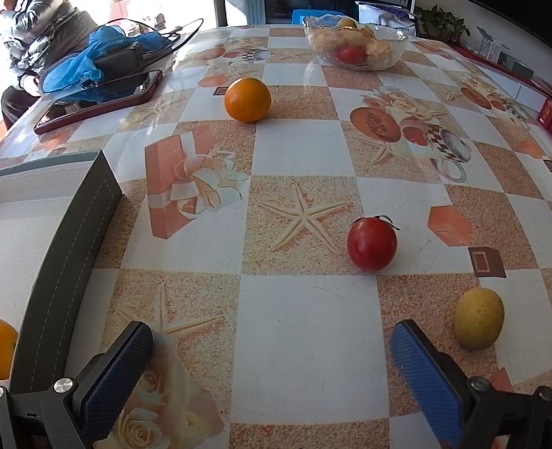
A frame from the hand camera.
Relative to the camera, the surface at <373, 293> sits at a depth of 4.7 inches.
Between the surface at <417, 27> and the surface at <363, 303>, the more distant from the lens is the surface at <417, 27>.
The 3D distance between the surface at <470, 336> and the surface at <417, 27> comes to 66.8 inches.
